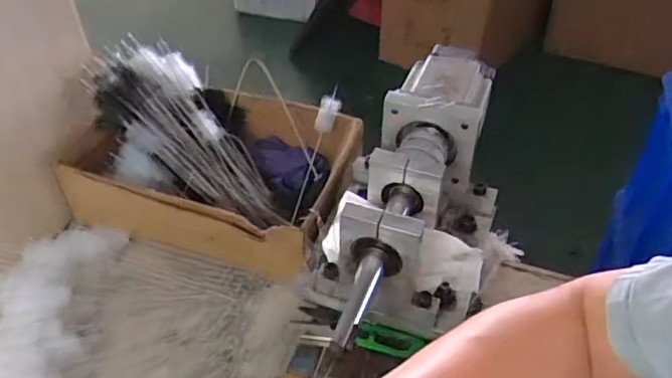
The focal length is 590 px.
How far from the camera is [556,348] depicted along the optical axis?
0.339m

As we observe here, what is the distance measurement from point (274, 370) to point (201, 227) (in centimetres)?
15.2

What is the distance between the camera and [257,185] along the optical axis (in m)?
0.644

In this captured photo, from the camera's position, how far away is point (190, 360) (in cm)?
54.5

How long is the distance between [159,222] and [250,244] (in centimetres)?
10.6

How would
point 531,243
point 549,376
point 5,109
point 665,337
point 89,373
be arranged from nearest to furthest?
point 665,337 < point 549,376 < point 89,373 < point 5,109 < point 531,243

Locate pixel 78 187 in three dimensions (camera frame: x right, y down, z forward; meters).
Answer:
(-0.261, -0.002, 0.603)

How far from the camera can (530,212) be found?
217.0 centimetres

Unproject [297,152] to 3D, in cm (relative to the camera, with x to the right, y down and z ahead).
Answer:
(-4.4, -4.2, 67.6)

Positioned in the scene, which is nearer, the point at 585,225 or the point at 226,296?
the point at 226,296

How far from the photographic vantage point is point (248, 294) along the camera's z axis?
1.938 feet

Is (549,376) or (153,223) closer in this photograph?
(549,376)

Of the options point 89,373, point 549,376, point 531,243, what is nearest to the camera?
point 549,376

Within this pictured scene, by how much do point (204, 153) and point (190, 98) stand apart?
0.084m

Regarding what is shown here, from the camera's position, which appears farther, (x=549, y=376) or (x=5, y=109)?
(x=5, y=109)

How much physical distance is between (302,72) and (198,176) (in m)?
2.129

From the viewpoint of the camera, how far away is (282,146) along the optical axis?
0.696m

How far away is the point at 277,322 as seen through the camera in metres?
0.571

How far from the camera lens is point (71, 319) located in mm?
534

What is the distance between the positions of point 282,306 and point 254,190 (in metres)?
0.133

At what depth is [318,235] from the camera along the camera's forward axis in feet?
1.755

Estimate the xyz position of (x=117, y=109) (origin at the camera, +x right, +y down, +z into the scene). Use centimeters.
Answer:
(-23.3, -8.5, 63.3)

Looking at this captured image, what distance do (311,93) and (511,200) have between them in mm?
1098
